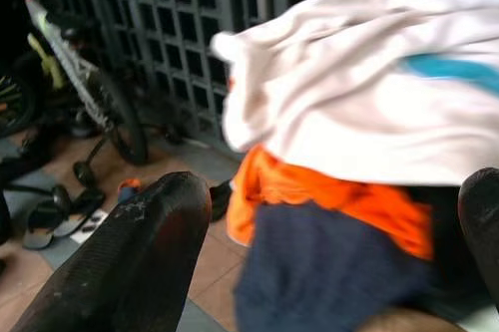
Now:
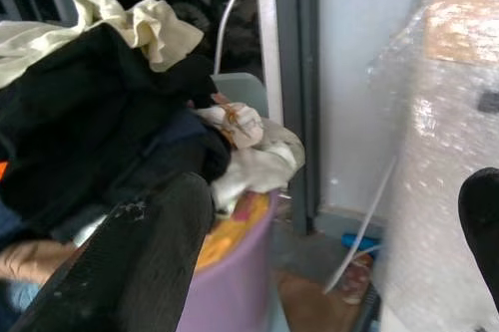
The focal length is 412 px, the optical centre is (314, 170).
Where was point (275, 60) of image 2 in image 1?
hidden
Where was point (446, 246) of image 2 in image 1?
out of view
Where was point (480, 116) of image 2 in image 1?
out of view
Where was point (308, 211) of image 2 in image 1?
hidden
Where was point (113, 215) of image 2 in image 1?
on the gripper
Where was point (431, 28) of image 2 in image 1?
out of view
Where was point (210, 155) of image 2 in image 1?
out of view
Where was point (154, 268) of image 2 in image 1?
on the gripper
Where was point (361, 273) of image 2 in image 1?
out of view
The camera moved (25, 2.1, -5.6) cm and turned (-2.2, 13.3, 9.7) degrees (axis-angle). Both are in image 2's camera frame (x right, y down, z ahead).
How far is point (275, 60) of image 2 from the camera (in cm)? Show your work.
Match in image 1: hidden, so can't triangulate
Estimated depth ≈ 107.3 cm
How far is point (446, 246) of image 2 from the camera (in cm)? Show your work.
Match in image 1: out of view, so can't triangulate
Estimated depth ≈ 37.1 cm
